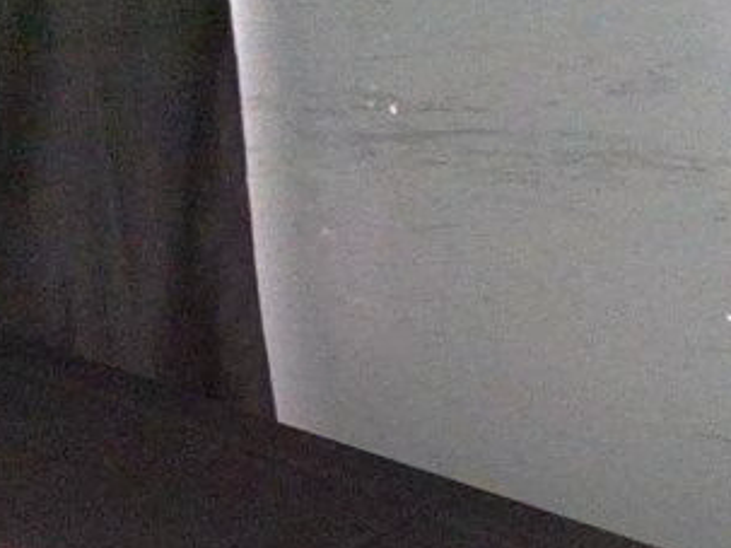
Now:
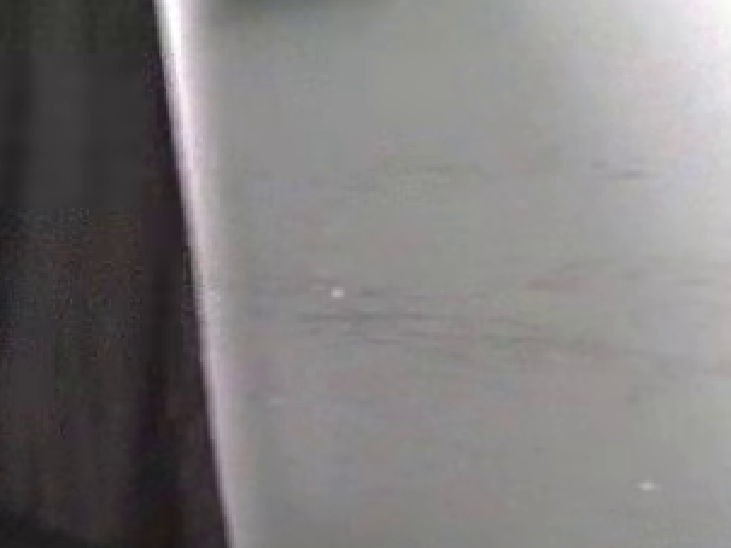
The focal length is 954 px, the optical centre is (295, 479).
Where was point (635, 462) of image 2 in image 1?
[716, 291]
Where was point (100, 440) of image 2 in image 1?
[135, 273]
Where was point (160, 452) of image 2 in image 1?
[198, 285]
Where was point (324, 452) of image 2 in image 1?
[372, 288]
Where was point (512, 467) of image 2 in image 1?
[577, 299]
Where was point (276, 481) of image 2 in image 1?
[320, 321]
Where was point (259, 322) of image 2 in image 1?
[306, 145]
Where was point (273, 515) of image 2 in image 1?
[317, 358]
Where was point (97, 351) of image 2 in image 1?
[132, 175]
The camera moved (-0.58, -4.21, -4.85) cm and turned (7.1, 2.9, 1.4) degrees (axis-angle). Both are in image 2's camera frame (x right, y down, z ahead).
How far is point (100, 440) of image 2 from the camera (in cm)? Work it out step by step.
Same point in image 1: (135, 273)
Lens distortion: small
With the camera's turn undone = (135, 273) rotated by (-7.1, -2.9, -1.4) degrees = (85, 397)
Disparity in y = 397 - 440 = -43 px
Pixels from centre = 397 - 479 = -82 px
Depth = (focal length * move down - pixels from centre * move ahead) / disparity = (954 * (-4.21) - (-82) * (-4.85)) / (-43) = (-4016.34 - 397.7) / (-43) = -4414.04 / (-43) = 102.7 cm
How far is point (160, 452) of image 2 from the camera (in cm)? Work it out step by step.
Same point in image 1: (198, 285)
Lens distortion: small
With the camera's turn undone = (198, 285) rotated by (-7.1, -2.9, -1.4) degrees = (148, 408)
Disparity in y = 408 - 452 = -44 px
Pixels from centre = 408 - 479 = -71 px
Depth = (focal length * move down - pixels from centre * move ahead) / disparity = (954 * (-4.21) - (-71) * (-4.85)) / (-44) = (-4016.34 - 344.35) / (-44) = -4360.69 / (-44) = 99.1 cm
